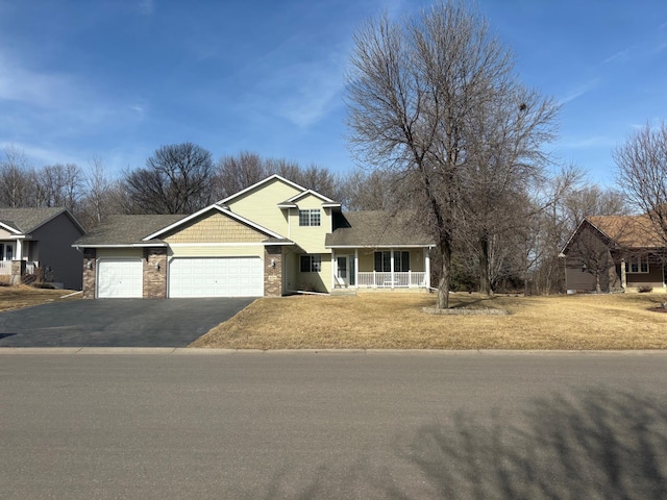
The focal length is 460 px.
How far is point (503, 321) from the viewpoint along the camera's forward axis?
45.7ft

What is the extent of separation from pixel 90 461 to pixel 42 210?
34.8m

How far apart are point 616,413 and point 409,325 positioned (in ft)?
25.4

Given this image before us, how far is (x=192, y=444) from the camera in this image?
4.55 metres

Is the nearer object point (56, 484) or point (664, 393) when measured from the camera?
point (56, 484)

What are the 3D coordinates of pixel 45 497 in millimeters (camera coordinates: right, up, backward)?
(-2205, -1894, -3488)

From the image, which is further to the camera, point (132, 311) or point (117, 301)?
point (117, 301)

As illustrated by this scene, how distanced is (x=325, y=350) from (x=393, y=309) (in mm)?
7532

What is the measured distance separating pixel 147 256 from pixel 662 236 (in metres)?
23.9

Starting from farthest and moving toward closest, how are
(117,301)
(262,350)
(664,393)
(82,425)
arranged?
(117,301) → (262,350) → (664,393) → (82,425)

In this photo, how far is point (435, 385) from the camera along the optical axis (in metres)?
6.92

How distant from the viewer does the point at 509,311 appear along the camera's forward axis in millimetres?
16547

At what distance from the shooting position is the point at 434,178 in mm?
14992

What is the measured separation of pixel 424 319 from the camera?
47.1 ft

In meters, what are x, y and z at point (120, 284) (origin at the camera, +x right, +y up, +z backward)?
(-11.07, -1.81, -23.67)

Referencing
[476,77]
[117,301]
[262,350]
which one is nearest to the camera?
[262,350]

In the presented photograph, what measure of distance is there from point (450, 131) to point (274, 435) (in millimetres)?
12784

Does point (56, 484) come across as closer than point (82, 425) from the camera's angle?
Yes

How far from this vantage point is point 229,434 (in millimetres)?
4816

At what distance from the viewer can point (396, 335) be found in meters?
11.6

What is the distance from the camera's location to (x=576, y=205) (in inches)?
1480

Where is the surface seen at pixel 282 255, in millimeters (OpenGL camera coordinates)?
(-2649, -300, -23891)

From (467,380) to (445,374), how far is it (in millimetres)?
531
